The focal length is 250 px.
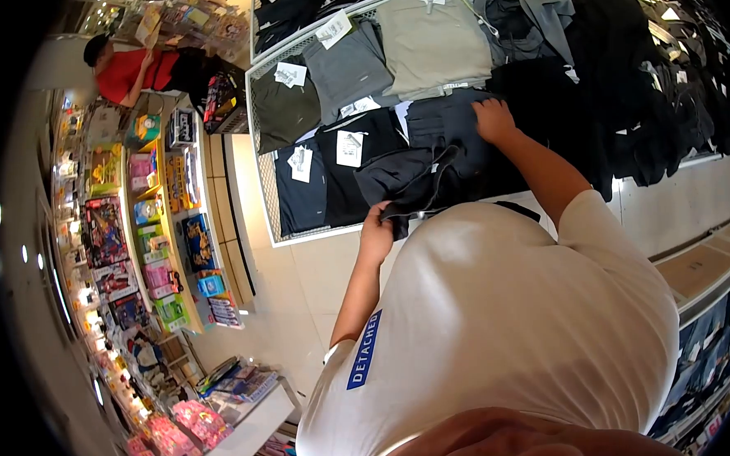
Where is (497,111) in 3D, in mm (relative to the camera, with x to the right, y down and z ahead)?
(309, -277, 496)

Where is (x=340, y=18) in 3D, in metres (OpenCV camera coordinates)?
(-0.089, -0.602, 0.544)

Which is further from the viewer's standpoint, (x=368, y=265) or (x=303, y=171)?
(x=303, y=171)

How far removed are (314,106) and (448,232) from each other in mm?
690

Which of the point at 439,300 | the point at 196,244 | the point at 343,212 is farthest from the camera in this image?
the point at 196,244

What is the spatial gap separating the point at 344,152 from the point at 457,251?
0.540 metres

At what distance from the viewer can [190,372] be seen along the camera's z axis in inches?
110.05

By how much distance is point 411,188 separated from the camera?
0.607m

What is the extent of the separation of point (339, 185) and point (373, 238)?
0.362m

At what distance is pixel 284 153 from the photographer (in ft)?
2.962

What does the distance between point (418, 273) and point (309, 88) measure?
2.550ft

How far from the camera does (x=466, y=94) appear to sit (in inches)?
23.06

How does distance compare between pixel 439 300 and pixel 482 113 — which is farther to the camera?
pixel 482 113

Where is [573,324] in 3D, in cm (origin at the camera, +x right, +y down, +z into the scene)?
(17.2, 8.4, 14.8)

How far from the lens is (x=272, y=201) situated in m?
0.906

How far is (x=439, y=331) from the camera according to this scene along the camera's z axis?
0.253 metres

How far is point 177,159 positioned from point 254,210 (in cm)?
79.3

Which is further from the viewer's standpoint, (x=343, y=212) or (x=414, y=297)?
(x=343, y=212)

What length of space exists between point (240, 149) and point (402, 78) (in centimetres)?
168.0

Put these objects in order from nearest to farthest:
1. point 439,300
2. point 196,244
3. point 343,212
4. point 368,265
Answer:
point 439,300
point 368,265
point 343,212
point 196,244

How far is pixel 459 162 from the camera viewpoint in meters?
0.639

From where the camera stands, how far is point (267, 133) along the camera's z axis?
2.792 feet

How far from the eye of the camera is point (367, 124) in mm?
702
